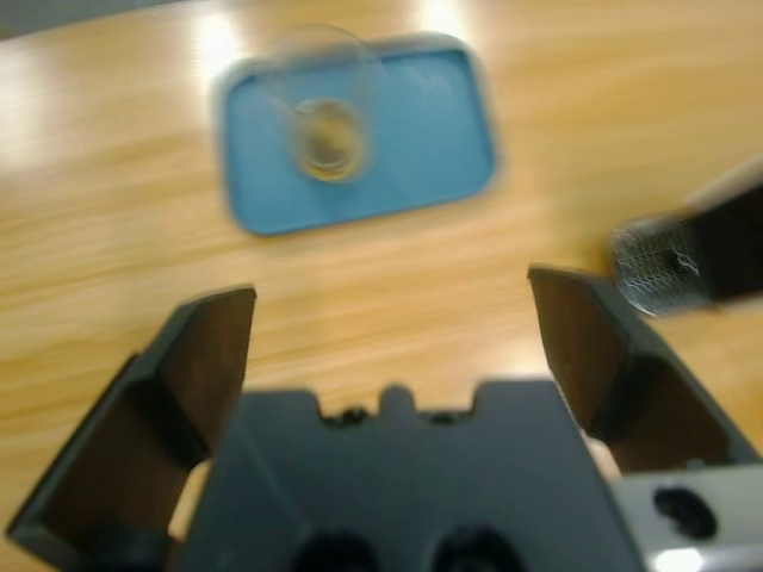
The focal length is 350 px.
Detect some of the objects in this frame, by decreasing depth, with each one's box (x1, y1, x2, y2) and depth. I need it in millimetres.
1. clear glass cup: [266, 25, 372, 182], 331 mm
2. blue tray: [221, 36, 496, 235], 324 mm

